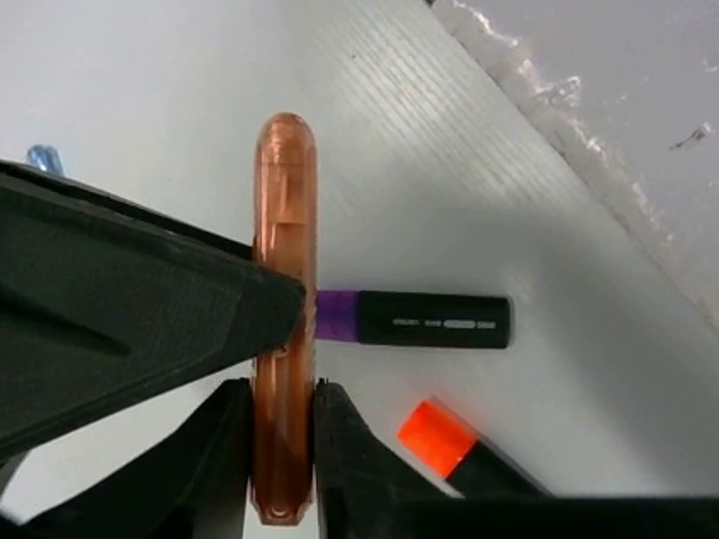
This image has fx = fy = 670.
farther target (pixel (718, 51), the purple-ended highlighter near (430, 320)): The purple-ended highlighter near (430, 320)
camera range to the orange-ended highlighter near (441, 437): 12.5 inches
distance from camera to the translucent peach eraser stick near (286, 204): 5.3 inches
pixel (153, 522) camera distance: 2.7 inches
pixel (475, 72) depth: 12.3 inches
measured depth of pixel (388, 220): 13.3 inches
